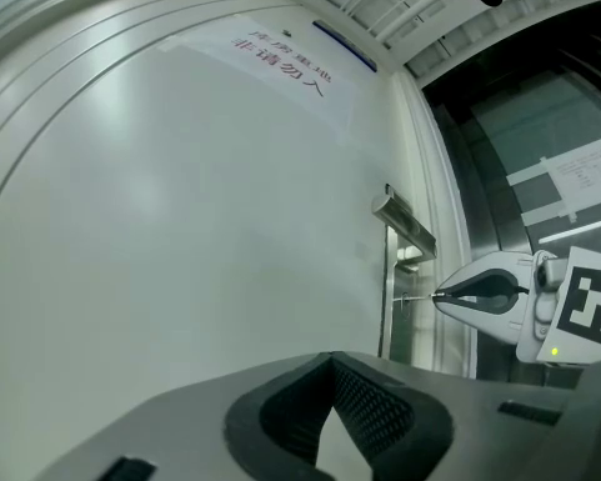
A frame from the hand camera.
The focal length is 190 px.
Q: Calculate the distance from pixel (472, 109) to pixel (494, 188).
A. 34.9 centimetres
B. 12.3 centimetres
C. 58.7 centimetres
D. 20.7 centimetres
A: C
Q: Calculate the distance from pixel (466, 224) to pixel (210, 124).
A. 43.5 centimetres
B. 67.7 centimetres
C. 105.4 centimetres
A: B
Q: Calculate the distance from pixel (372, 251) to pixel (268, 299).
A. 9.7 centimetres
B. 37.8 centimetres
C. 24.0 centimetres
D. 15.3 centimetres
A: D
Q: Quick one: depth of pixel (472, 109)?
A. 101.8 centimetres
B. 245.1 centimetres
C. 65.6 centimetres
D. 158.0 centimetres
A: C
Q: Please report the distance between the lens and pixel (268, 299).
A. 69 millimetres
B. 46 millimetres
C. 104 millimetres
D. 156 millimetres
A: D
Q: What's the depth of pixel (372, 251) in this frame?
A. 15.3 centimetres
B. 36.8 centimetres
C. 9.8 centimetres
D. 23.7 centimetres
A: D
